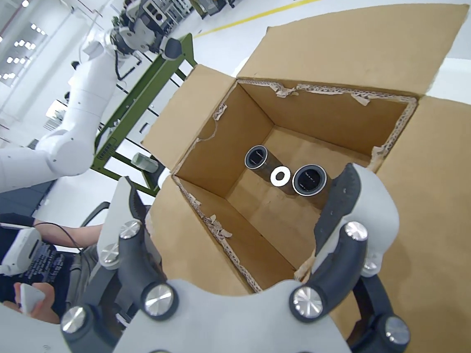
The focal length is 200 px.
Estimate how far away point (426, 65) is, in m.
0.162
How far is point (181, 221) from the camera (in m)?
0.292
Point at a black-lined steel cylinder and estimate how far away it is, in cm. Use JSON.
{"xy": [311, 181], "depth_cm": 30.2}
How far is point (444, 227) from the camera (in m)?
0.116
